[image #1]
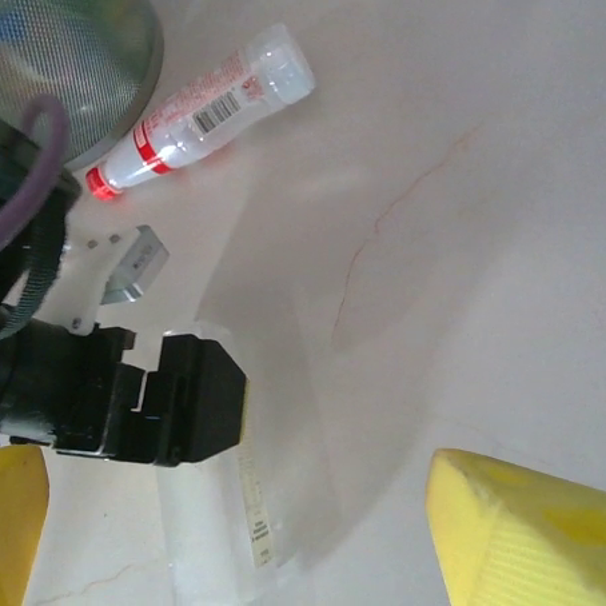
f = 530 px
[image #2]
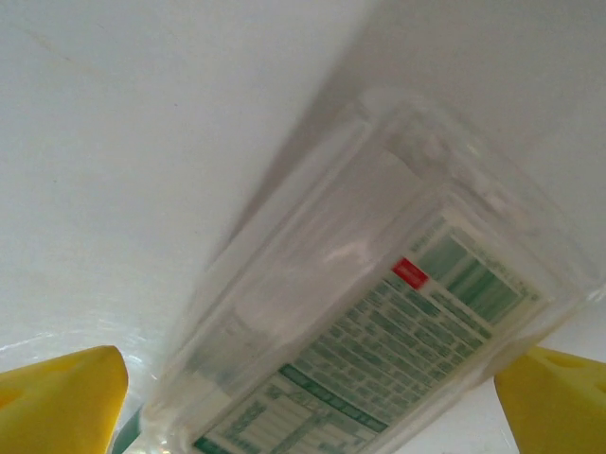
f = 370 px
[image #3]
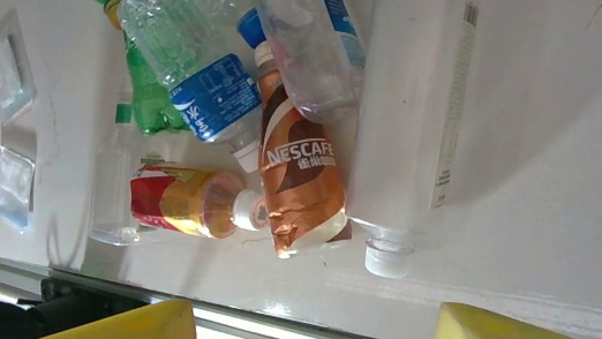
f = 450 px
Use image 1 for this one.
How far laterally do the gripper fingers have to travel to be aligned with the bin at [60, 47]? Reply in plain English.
Relative to the jaws, the side-to-side position of the bin at [60, 47] is 128 mm to the left.

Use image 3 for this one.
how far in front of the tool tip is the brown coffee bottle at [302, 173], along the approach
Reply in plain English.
Ignoring sideways offset, the brown coffee bottle at [302, 173] is ahead of the fingertips along the tool axis by 206 mm.

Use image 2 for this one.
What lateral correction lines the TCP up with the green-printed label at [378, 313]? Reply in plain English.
The arm's lateral step to align the jaws with the green-printed label at [378, 313] is 14 mm to the right.

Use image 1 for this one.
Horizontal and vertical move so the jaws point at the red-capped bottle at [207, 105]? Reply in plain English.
In the plane perpendicular to the gripper's axis, the tool must move to align with the red-capped bottle at [207, 105] by 21 mm to the left and 18 mm up.

